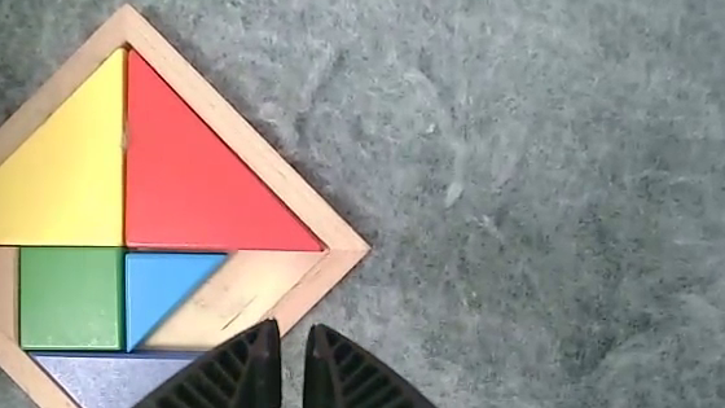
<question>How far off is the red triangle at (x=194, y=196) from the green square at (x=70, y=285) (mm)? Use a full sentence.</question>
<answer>From the green square at (x=70, y=285) to the red triangle at (x=194, y=196) it is 53 millimetres.</answer>
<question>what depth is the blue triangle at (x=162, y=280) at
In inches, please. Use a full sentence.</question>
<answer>The camera sees the blue triangle at (x=162, y=280) at a depth of 8.0 inches.</answer>
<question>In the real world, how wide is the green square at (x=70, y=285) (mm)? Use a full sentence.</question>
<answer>The green square at (x=70, y=285) is roughly 35 millimetres across.</answer>
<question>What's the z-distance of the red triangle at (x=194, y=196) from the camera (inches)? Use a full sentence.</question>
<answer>Along the camera's viewing axis, the red triangle at (x=194, y=196) is 8.0 inches out.</answer>
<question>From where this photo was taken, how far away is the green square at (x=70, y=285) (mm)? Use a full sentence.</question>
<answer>Along the camera's viewing axis, the green square at (x=70, y=285) is 202 millimetres out.</answer>
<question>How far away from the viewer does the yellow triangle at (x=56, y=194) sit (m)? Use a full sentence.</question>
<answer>The z-distance from the camera to the yellow triangle at (x=56, y=194) is 0.202 metres.</answer>
